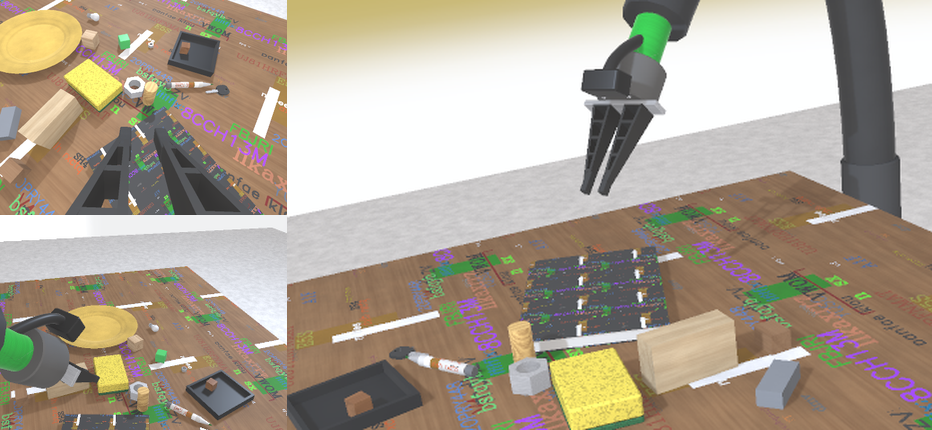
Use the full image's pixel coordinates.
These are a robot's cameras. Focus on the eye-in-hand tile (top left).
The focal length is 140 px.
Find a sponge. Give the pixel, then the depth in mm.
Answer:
(94, 84), 268 mm

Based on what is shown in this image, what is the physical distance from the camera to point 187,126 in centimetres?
27.7

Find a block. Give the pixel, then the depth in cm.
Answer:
(52, 119), 20.6 cm

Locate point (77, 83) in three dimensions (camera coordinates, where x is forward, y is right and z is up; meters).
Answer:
(0.265, -0.131, 0.045)

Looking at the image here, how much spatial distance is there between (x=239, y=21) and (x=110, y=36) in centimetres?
37.9

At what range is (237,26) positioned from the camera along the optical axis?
437 millimetres

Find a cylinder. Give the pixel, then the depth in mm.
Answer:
(149, 93), 251 mm

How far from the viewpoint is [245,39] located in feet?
1.352

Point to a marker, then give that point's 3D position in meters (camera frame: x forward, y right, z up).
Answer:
[186,84], at (0.310, 0.086, 0.046)

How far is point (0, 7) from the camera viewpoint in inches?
15.93

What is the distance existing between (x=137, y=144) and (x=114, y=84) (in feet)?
0.394

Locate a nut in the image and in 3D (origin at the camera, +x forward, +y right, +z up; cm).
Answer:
(135, 83), at (30.3, -2.0, 5.1)

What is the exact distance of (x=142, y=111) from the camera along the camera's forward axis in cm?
28.4

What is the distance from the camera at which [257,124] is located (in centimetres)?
29.5

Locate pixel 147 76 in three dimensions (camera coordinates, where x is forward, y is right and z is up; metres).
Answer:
(0.326, 0.005, 0.070)

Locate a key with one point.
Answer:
(220, 90)

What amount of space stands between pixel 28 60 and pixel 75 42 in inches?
4.69

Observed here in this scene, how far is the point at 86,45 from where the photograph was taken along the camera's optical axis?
1.127 ft

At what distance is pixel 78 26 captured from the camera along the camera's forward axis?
14.37 inches

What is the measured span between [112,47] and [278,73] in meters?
0.394
